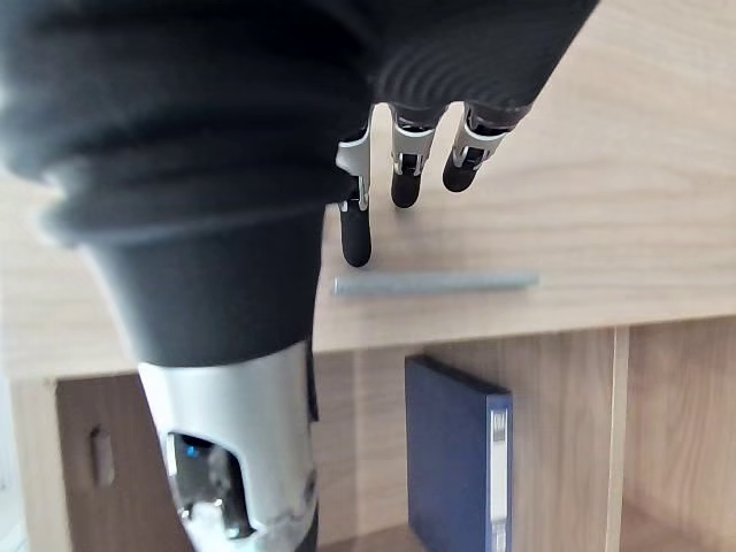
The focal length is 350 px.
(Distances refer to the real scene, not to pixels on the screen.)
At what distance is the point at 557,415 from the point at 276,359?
0.379 metres

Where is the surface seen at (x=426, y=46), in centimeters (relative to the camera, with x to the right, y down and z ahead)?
(1.3, -4.5, 6.4)

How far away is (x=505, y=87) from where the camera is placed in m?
0.082

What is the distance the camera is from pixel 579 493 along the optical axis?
0.332m

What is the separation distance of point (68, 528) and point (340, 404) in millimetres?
419

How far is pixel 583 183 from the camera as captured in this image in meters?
0.238

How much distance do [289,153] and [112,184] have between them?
2.6cm

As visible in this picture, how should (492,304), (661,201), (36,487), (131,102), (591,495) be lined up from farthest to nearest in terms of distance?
1. (591,495)
2. (661,201)
3. (492,304)
4. (36,487)
5. (131,102)

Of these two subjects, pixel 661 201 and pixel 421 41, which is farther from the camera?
pixel 661 201

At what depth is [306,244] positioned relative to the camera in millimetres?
63

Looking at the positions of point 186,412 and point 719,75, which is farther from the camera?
point 719,75

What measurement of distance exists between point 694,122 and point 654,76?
0.178ft

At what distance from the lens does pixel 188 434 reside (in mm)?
61

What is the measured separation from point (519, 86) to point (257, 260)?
0.246ft

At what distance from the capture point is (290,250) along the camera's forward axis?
60 millimetres

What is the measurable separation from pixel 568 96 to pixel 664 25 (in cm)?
12.4

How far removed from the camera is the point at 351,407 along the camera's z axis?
55.2cm

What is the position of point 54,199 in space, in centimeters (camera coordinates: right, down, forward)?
(-13.7, -4.1, 15.4)

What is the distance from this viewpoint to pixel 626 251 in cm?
25.1

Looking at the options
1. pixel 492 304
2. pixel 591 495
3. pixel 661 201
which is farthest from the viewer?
pixel 591 495

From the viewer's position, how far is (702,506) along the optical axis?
52.2 cm

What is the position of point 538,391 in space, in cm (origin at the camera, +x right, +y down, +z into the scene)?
(19.5, 10.9, 37.0)

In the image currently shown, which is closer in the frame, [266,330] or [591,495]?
[266,330]
